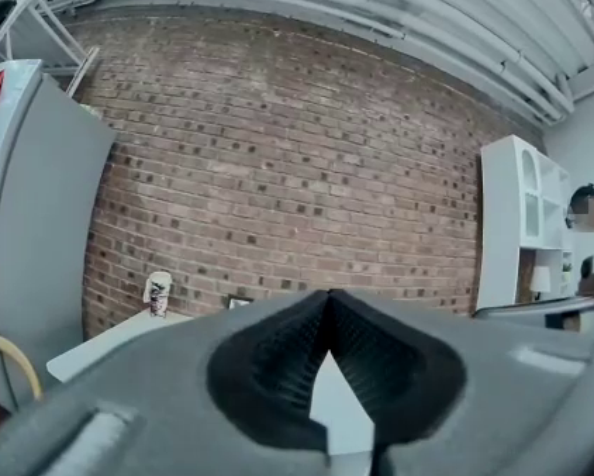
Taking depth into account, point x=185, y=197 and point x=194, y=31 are 40.9 inches apart.
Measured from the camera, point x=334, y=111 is 37.9 inches away.
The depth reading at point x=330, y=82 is 37.4 inches.
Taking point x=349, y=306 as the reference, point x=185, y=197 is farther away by 32.7 inches.
